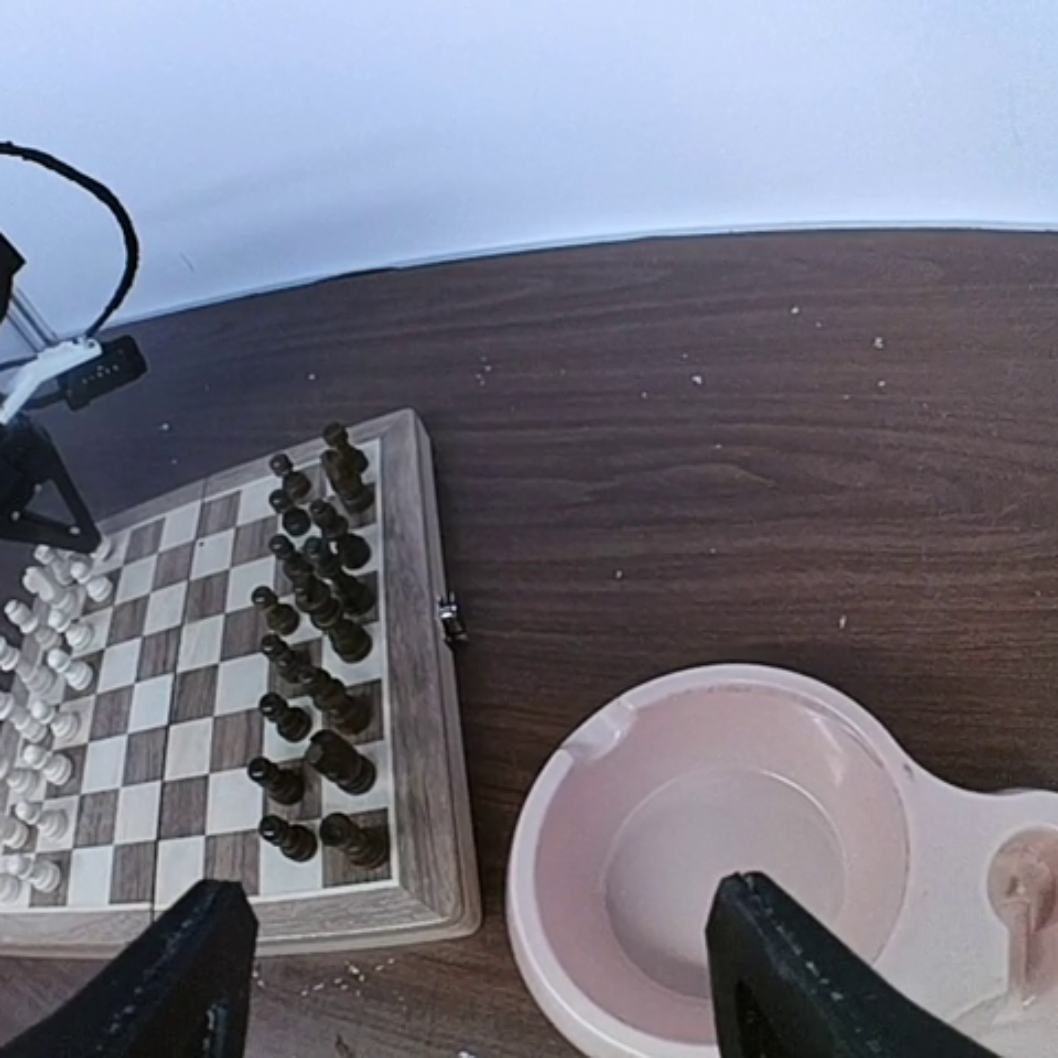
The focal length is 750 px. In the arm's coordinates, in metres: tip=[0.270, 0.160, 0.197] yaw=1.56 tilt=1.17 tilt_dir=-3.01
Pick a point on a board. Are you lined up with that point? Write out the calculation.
Board: at (162, 803)
Going straight down, the gripper lands at: (636, 998)
Error right in the image ≈ -0.211 m
Error up in the image ≈ 0.093 m
Image right, in the arm's axes = (cos(yaw), sin(yaw)) = (cos(1.56), sin(1.56)) = (0.011, 1.000)
Image up, in the arm's axes = (-sin(yaw), cos(yaw)) = (-1.000, 0.011)
Move = error right × image right + error up × image up = -0.211 × (0.011, 1.000) + 0.093 × (-1.000, 0.011) = (-0.095, -0.210) m
Target = tip + move = (0.270, 0.160) + (-0.095, -0.210) = (0.175, -0.050) m
Distance to move = √((-0.095)² + (-0.210)²) = 0.230 m
Lined up (within 0.02 m)? 0.230 ≥ 0.02, so no
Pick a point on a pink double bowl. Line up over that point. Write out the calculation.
Pink double bowl: at (719, 770)
Going straight down, the gripper lands at: (636, 998)
Error right in the image ≈ 0.036 m
Error up in the image ≈ 0.087 m
Image right, in the arm's axes = (cos(yaw), sin(yaw)) = (cos(1.56), sin(1.56)) = (0.011, 1.000)
Image up, in the arm's axes = (-sin(yaw), cos(yaw)) = (-1.000, 0.011)
Move = error right × image right + error up × image up = 0.036 × (0.011, 1.000) + 0.087 × (-1.000, 0.011) = (-0.087, 0.037) m
Target = tip + move = (0.270, 0.160) + (-0.087, 0.037) = (0.183, 0.197) m
Distance to move = √((-0.087)² + 0.037²) = 0.095 m
Lined up to begin with (within 0.02 m)? 0.095 ≥ 0.02, so no
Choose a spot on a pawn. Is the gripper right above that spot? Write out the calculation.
Pawn: at (294, 838)
Going straight down, the gripper lands at: (636, 998)
Error right in the image ≈ -0.127 m
Error up in the image ≈ 0.069 m
Image right, in the arm's axes = (cos(yaw), sin(yaw)) = (cos(1.56), sin(1.56)) = (0.011, 1.000)
Image up, in the arm's axes = (-sin(yaw), cos(yaw)) = (-1.000, 0.011)
Move = error right × image right + error up × image up = -0.127 × (0.011, 1.000) + 0.069 × (-1.000, 0.011) = (-0.070, -0.126) m
Target = tip + move = (0.270, 0.160) + (-0.070, -0.126) = (0.200, 0.034) m
Distance to move = √((-0.070)² + (-0.126)²) = 0.144 m
Lined up (within 0.02 m)? 0.144 ≥ 0.02, so no
